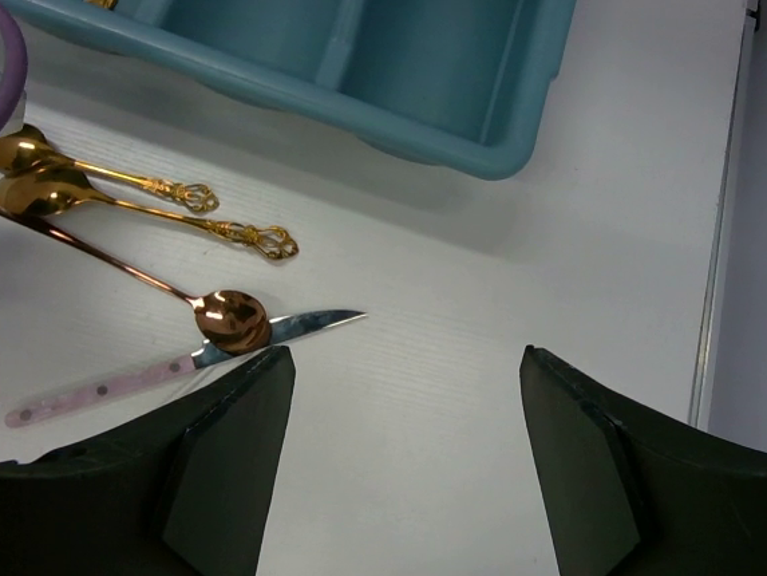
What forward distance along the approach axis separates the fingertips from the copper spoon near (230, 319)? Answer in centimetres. 12.9
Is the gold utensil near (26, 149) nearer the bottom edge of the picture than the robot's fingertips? no
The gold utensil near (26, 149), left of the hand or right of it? left
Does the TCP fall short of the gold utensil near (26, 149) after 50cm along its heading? no
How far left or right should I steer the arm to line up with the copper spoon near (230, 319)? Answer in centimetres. left 11.5
